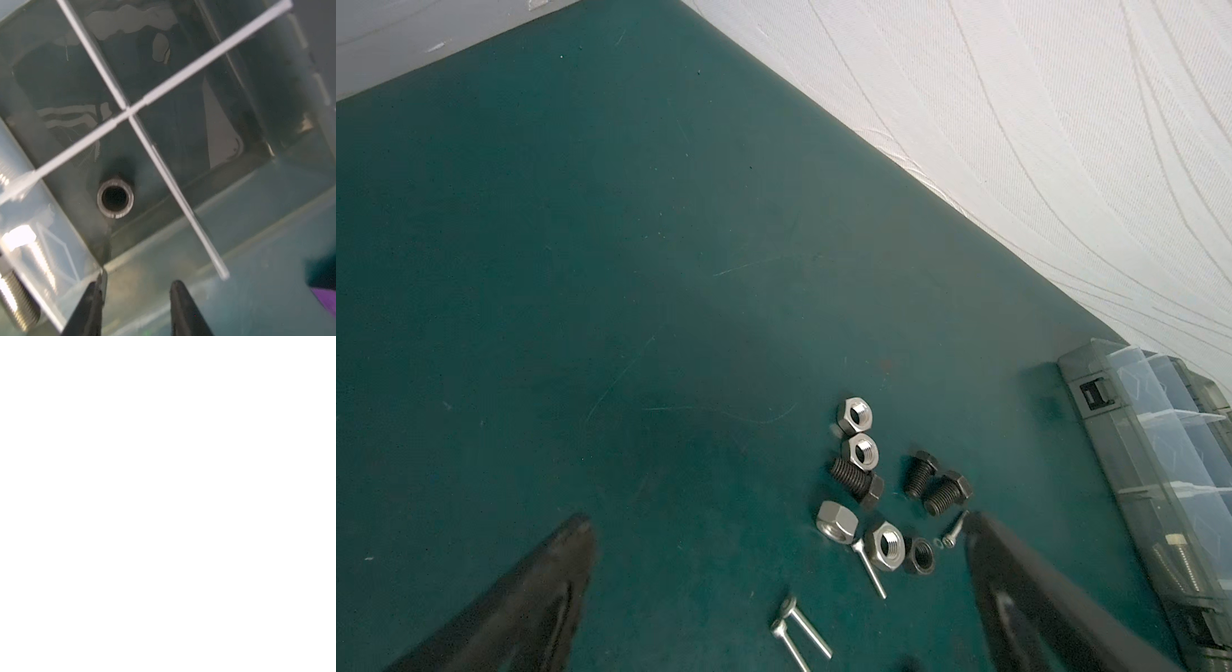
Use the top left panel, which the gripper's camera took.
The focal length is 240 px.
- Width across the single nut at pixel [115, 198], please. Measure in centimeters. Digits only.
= 2.0
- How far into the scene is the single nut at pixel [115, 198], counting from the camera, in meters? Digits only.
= 0.138
